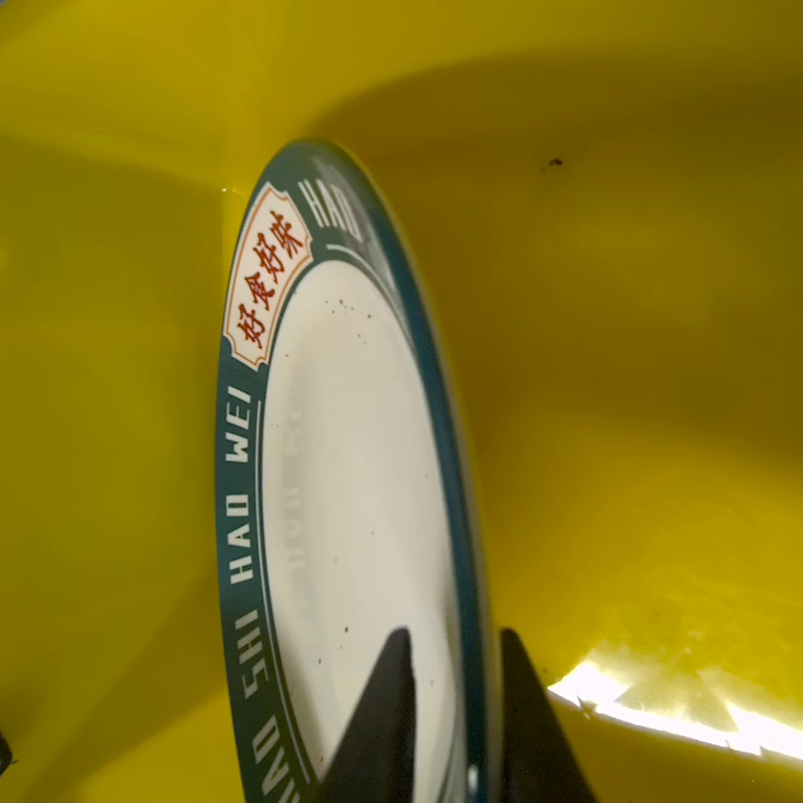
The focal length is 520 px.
Operator: Am I, at my fingertips, closer than 30 cm to the bright yellow rectangular plastic bin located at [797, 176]? True or false?
Robot: true
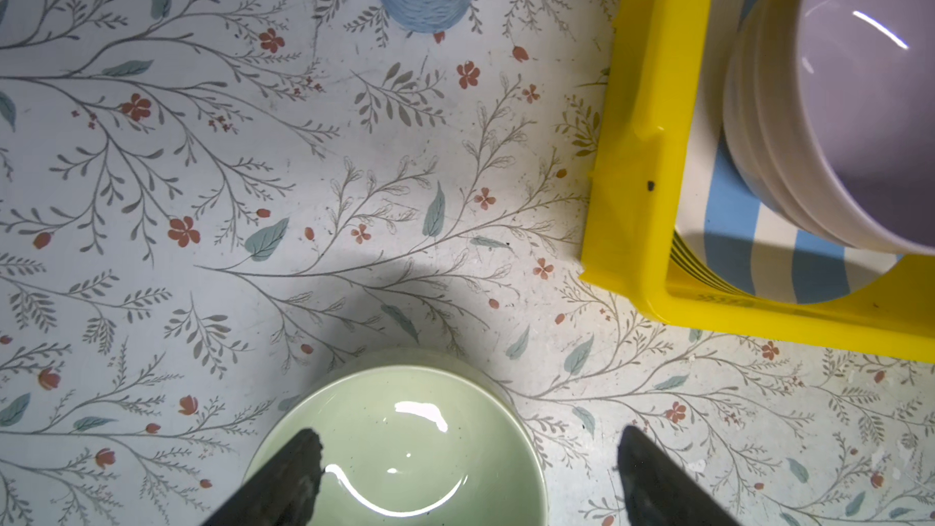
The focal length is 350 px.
Operator: Am I, at my fingertips, closer than 30 cm to the blue-white striped plate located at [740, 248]? True or false?
Robot: true
